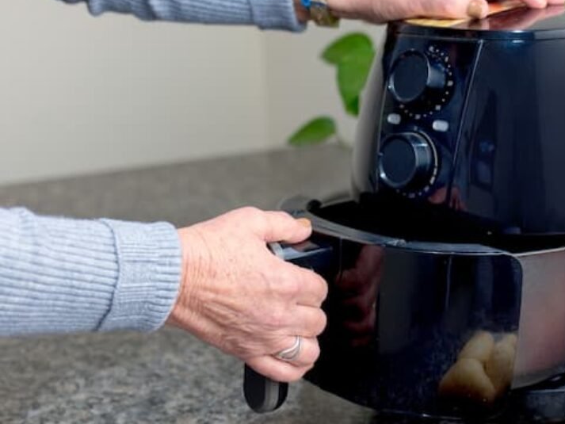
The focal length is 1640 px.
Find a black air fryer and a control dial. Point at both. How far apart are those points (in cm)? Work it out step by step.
Black air fryer: at (507, 218), depth ≈ 115.2 cm
Control dial: at (418, 78), depth ≈ 115.7 cm
Difference in the image plane ≈ 11.7 cm
Depth difference = 115.7 - 115.2 = 0.5 cm
Distance = sqrt(difference in the image plane^2 + depth difference^2) = sqrt(11.7^2 + 0.5^2) = 11.7 cm
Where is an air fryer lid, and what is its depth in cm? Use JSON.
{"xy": [549, 22], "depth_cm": 116.5}
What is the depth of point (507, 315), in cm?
113.8
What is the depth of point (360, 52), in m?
1.684
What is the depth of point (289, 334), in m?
1.135
